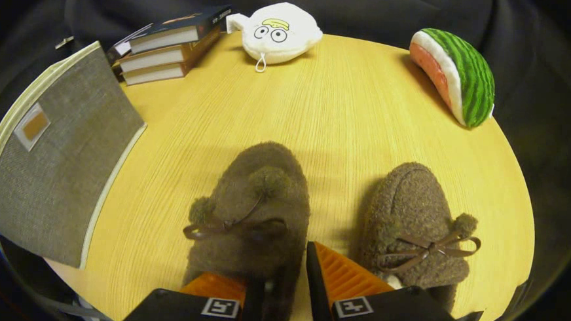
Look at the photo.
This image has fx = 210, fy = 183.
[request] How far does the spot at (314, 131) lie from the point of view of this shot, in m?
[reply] 0.27
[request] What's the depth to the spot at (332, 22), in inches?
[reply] 22
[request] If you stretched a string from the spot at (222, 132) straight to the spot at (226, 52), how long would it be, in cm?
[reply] 31
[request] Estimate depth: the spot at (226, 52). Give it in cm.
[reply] 44
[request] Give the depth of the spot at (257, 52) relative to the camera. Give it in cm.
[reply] 34
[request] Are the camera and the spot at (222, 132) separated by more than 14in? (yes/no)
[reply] No
